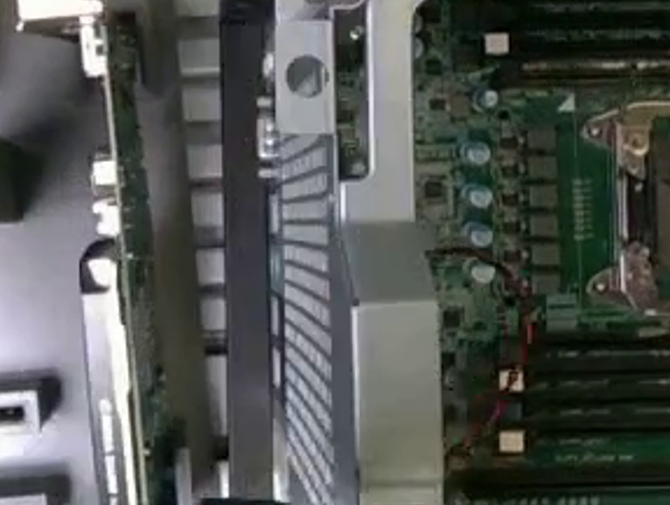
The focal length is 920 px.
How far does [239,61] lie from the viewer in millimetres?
333

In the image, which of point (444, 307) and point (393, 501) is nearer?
point (393, 501)

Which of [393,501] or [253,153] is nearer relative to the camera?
[393,501]

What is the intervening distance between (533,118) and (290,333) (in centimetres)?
13.1

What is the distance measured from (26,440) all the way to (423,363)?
0.197 metres

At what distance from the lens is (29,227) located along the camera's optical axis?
32.5 centimetres

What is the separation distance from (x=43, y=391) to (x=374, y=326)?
0.588ft

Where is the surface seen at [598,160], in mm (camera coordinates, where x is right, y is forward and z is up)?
(94, 352, 34)

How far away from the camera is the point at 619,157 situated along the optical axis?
0.350m

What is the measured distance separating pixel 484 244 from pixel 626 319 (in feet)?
0.199

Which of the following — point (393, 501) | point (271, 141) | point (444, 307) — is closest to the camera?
point (393, 501)

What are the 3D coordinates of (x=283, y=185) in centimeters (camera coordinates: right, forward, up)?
(-1.6, 28.3, 2.1)

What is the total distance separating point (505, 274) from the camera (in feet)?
1.134

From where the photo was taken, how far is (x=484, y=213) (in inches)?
13.60

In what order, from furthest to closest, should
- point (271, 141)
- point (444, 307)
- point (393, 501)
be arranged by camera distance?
1. point (444, 307)
2. point (271, 141)
3. point (393, 501)

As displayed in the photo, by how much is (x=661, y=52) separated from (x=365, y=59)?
193 millimetres

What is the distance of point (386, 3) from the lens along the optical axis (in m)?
0.198

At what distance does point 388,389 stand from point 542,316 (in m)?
0.178

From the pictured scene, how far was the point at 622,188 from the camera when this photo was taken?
35.1cm

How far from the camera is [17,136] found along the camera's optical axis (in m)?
0.323

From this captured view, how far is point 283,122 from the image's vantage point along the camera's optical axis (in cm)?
19.5

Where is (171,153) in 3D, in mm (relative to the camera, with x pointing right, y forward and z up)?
(-61, 339, 37)
